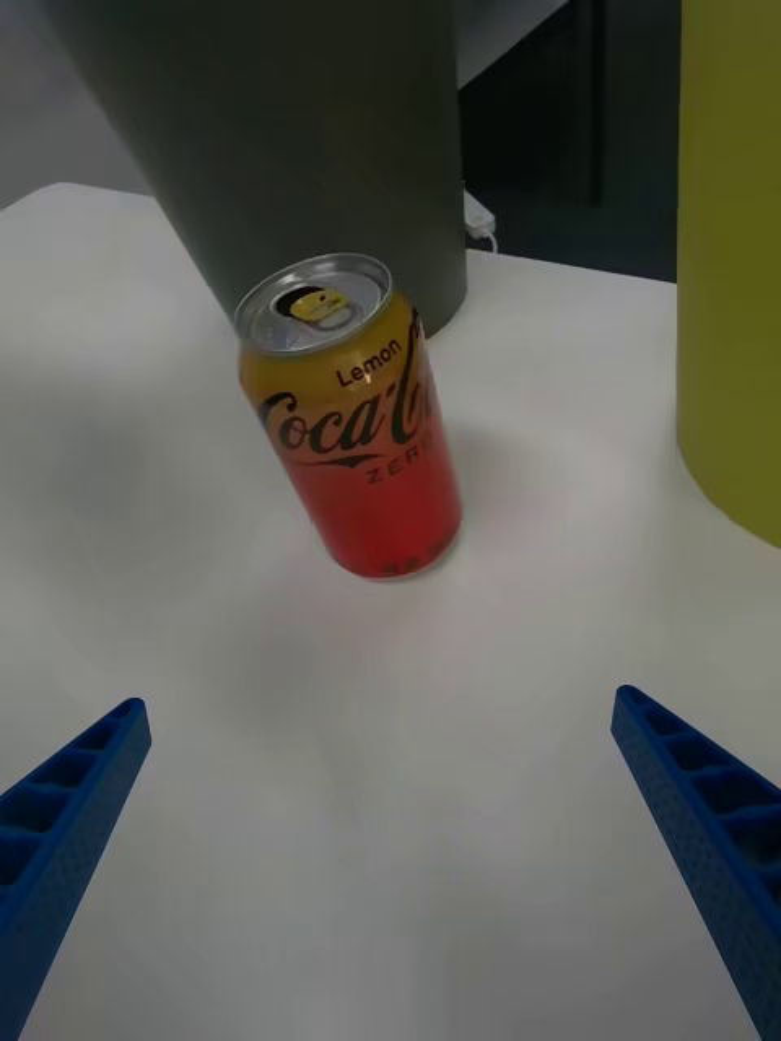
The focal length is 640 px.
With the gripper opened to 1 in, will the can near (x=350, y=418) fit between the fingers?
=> no
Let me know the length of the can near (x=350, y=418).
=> It comes to about 13.4 cm.
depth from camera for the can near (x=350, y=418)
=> 21.5 cm from the camera.
